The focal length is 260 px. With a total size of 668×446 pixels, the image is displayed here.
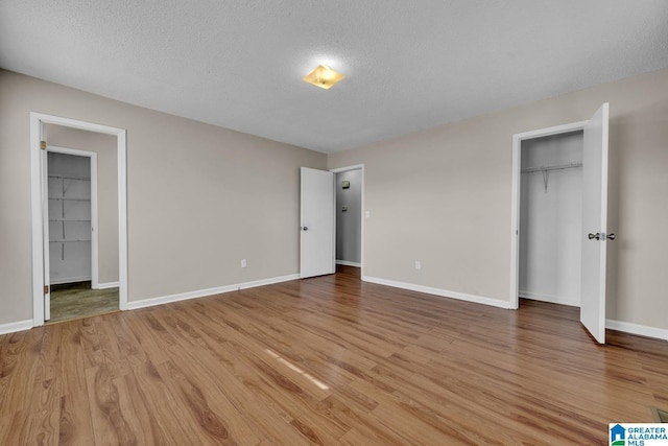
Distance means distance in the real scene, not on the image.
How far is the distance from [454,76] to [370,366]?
2.67 m

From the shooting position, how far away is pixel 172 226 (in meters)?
3.50

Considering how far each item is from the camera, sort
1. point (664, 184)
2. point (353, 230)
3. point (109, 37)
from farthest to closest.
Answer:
point (353, 230), point (664, 184), point (109, 37)

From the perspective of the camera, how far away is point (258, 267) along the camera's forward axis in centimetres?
437

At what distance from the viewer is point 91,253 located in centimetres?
456

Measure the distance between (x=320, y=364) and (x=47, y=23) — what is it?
123 inches

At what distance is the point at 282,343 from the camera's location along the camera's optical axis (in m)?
2.30

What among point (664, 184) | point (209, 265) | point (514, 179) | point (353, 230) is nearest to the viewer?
point (664, 184)

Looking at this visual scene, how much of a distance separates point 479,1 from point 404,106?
1510 mm

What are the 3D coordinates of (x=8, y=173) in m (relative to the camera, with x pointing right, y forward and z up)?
(-3.09, 2.50, 0.47)

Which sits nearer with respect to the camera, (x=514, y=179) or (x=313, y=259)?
(x=514, y=179)

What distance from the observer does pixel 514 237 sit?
319 centimetres

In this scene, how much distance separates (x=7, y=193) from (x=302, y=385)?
10.8ft

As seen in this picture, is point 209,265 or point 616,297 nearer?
point 616,297

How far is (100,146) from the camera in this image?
4.25 m

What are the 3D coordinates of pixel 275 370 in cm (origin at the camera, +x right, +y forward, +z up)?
(-42, 188, -105)

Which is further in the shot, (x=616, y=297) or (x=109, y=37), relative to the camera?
(x=616, y=297)

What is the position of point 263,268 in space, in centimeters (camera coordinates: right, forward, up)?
(-119, 443, -77)

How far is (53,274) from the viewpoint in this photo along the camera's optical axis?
4.42 meters

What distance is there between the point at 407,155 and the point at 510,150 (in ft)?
4.63

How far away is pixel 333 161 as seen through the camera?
5.38 meters

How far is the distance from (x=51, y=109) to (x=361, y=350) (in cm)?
386

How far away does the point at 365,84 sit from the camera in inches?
105
